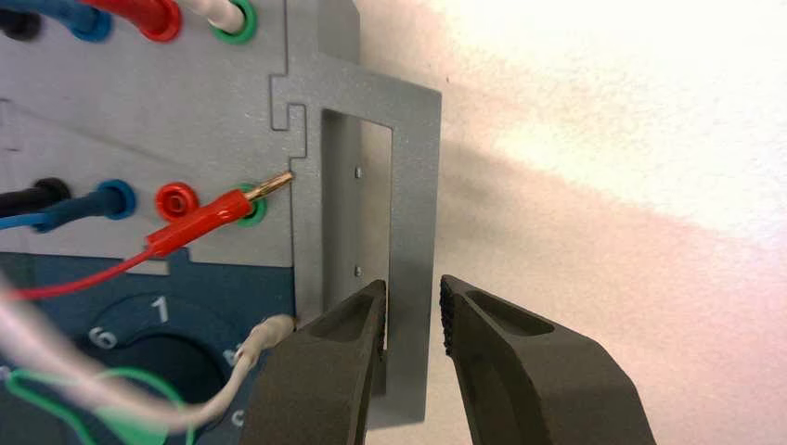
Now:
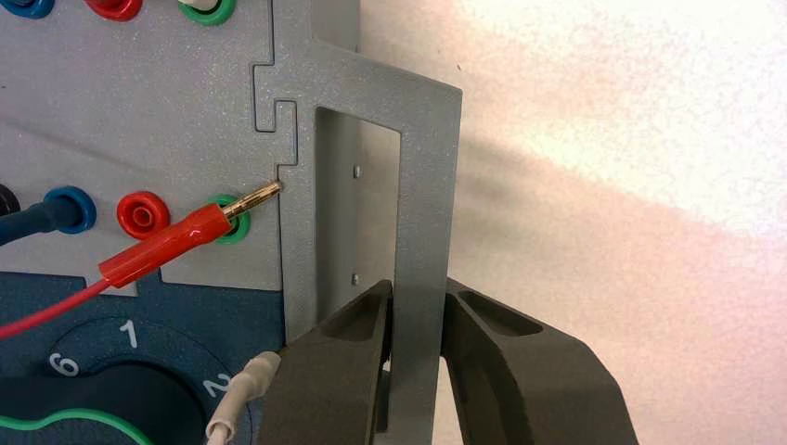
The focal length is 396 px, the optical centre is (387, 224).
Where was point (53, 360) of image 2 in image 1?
[93, 334]
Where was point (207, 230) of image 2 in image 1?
[232, 210]
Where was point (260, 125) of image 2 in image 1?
[275, 125]
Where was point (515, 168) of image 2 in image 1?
[501, 168]
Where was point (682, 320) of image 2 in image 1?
[663, 308]
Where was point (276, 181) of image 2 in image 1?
[288, 171]
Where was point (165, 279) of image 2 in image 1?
[193, 259]
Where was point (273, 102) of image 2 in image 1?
[286, 105]
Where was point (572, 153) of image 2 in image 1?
[551, 154]
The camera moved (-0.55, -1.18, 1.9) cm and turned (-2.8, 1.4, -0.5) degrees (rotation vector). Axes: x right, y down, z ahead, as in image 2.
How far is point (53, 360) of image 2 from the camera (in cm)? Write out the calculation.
In image 1: (93, 334)
Lens distortion: small
With the camera's turn undone = (93, 334) rotated by (2.8, -1.4, 0.5) degrees = (81, 313)
Parallax in y = 313 - 360 = -47 px
Pixels from centre = 313 - 224 = 89 px
Depth = (focal length * move down - pixels from centre * move ahead) / parallax = (396 * (-1.18) - 89 * 1.9) / (-47) = (-467.28 - 169.1) / (-47) = -636.38 / (-47) = 13.5 cm
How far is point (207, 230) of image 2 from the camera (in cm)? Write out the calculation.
In image 1: (232, 210)
Lens distortion: small
With the camera's turn undone = (232, 210) rotated by (2.8, -1.4, 0.5) degrees = (220, 189)
Parallax in y = 189 - 230 = -41 px
Pixels from centre = 189 - 224 = -35 px
Depth = (focal length * move down - pixels from centre * move ahead) / parallax = (396 * (-1.18) - (-35) * 1.9) / (-41) = (-467.28 - (-66.5)) / (-41) = -400.78 / (-41) = 9.8 cm
